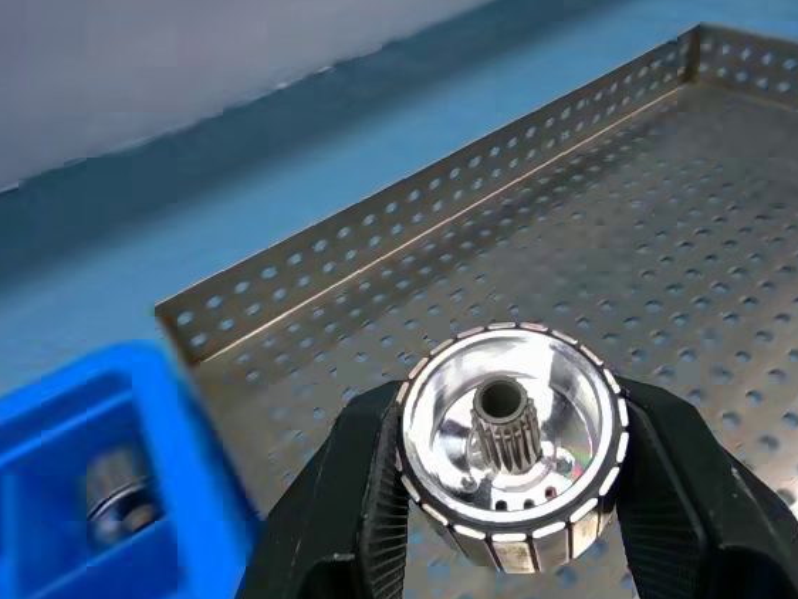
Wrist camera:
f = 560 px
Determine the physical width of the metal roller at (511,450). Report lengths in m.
A gripper closing on the metal roller at (511,450) needs an opening of about 0.035 m.
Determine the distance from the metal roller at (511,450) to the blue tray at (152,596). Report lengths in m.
The Euclidean distance from the metal roller at (511,450) to the blue tray at (152,596) measures 0.164 m.
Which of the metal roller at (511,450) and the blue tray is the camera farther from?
Of the pair the metal roller at (511,450) and the blue tray, the one farther out is the blue tray.
